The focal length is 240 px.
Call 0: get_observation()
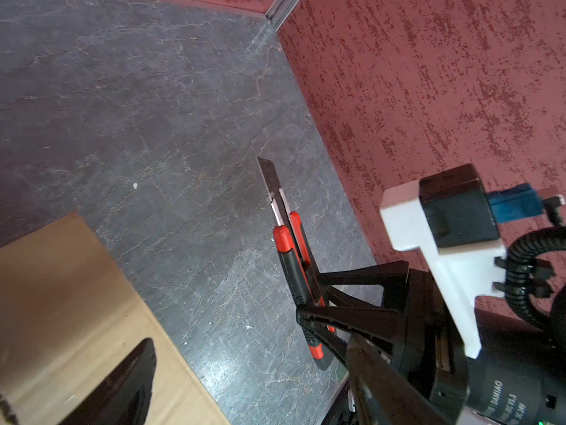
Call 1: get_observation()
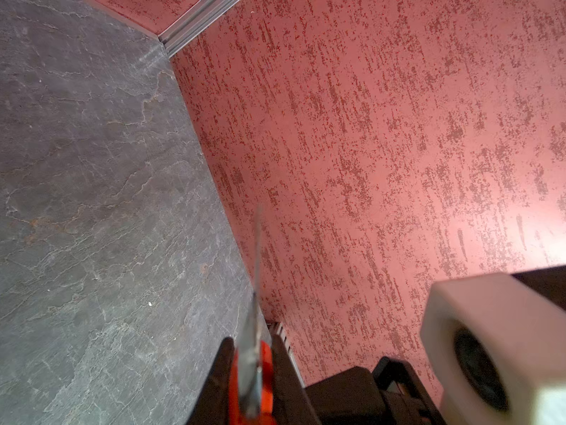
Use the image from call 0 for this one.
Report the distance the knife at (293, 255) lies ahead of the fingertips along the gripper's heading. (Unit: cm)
8.7
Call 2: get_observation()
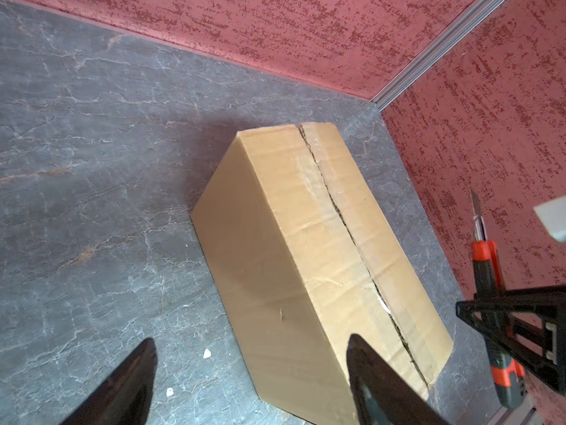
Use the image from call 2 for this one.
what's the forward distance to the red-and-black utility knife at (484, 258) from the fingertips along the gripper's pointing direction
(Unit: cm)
12.7
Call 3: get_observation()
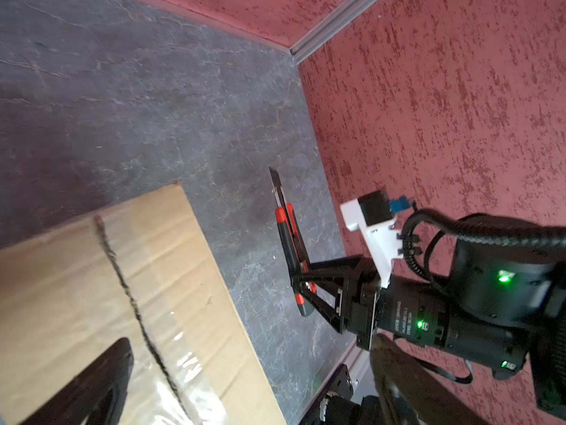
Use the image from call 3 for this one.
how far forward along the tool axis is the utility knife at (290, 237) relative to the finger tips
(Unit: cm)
19.8
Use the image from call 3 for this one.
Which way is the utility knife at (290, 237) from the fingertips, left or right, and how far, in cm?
5.3 right
